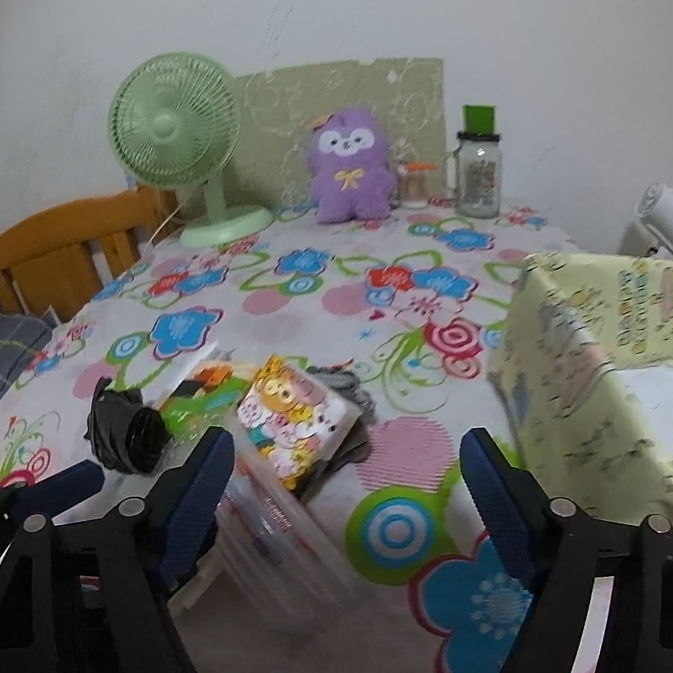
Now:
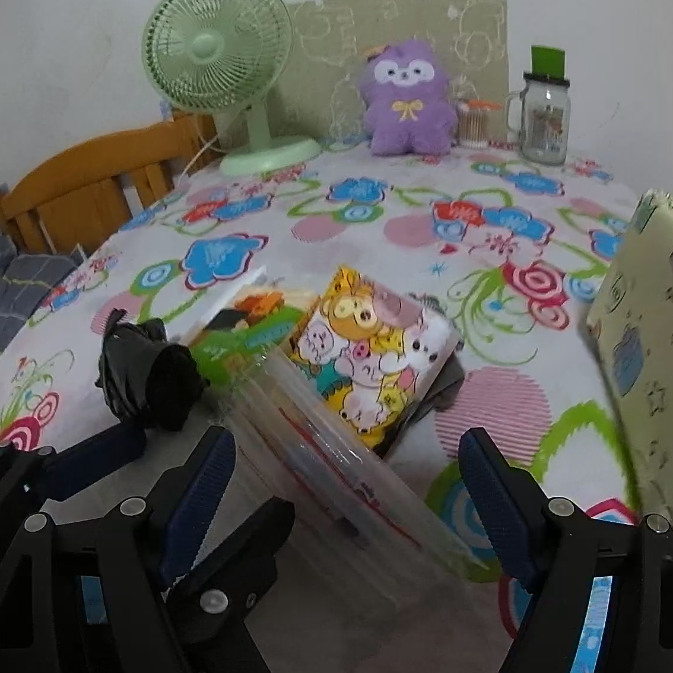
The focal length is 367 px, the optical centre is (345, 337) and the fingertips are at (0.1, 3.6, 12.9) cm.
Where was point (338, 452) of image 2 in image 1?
[267, 492]
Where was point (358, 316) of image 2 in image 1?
[281, 394]
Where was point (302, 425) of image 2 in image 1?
[242, 468]
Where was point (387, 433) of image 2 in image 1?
[298, 482]
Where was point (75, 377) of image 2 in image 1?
[63, 435]
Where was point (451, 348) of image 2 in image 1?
[353, 418]
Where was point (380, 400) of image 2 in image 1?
[293, 457]
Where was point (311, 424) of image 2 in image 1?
[248, 467]
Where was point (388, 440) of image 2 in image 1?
[301, 487]
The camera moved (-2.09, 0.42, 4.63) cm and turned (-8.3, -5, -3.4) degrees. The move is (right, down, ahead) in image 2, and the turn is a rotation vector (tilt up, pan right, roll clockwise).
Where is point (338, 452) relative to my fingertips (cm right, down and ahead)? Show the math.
Match in image 1: (267, 492)
Lens distortion: too large to triangulate
Depth by eye ≈ 10.6 cm
Right of the camera ≈ -0.2 cm
Down from the camera ≈ 3.5 cm
Offset = (right, down, depth) − fingertips = (-0.2, 3.5, 10.6) − (0.1, 3.6, 12.9) = (-0.3, -0.1, -2.3) cm
Between the fingers? yes
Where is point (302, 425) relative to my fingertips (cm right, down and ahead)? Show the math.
Match in image 1: (242, 468)
Lens distortion: too large to triangulate
Depth by eye ≈ 11.1 cm
Right of the camera = (x − centre x) × depth / focal length = (302 − 345) × 11.1 / 367 = -1.3 cm
Down from the camera = (y − centre y) × depth / focal length = (425 − 337) × 11.1 / 367 = 2.7 cm
Offset = (right, down, depth) − fingertips = (-1.3, 2.7, 11.1) − (0.1, 3.6, 12.9) = (-1.4, -0.9, -1.8) cm
Between the fingers? maybe
